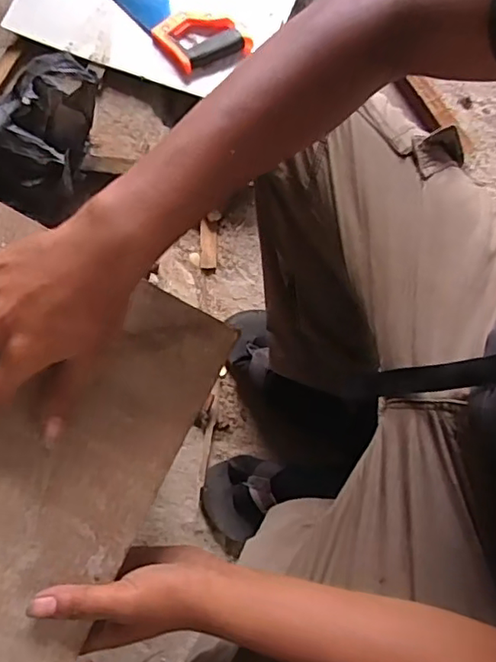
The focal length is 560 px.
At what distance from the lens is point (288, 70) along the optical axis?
34.2 cm

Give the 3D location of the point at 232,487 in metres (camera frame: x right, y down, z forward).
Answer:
(-0.022, 0.219, 0.789)

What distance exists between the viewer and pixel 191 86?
35.27 inches

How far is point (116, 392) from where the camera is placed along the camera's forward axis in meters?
0.40

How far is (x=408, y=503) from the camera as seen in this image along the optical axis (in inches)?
19.24

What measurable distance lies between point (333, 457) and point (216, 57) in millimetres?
644

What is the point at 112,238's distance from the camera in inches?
13.51

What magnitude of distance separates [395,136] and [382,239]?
0.379 feet

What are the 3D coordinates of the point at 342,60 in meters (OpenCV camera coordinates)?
(0.056, -0.162, 0.335)

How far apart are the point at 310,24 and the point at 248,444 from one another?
1.970 ft

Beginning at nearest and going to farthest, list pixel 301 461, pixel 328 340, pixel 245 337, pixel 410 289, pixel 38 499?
pixel 38 499
pixel 410 289
pixel 328 340
pixel 301 461
pixel 245 337

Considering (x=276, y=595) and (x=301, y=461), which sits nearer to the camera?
(x=276, y=595)

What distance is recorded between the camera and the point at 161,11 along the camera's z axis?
0.92 m

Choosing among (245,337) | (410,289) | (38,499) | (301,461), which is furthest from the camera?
(245,337)

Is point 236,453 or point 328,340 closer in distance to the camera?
point 328,340

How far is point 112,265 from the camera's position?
34.6 centimetres

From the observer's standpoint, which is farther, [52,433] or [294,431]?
[294,431]

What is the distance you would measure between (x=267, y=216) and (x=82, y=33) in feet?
1.73

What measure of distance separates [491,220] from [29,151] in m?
0.60

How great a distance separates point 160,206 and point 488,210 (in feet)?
1.22

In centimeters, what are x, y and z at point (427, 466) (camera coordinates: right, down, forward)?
(15.8, 11.9, 49.7)

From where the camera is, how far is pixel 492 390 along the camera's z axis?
1.504ft

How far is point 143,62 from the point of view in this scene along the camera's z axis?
0.90 meters
